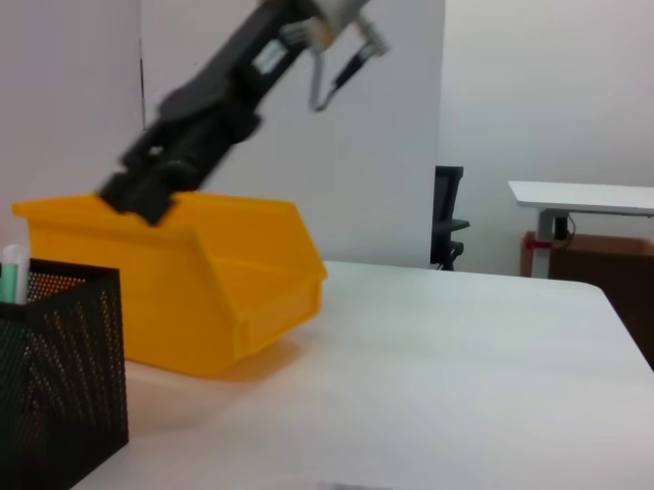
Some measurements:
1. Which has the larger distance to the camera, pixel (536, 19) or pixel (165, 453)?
pixel (536, 19)
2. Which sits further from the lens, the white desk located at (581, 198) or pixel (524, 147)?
pixel (524, 147)
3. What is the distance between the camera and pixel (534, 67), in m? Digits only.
2.69
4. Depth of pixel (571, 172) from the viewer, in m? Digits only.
2.75
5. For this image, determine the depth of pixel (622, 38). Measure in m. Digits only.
2.60
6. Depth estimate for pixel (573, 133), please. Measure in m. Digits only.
2.71
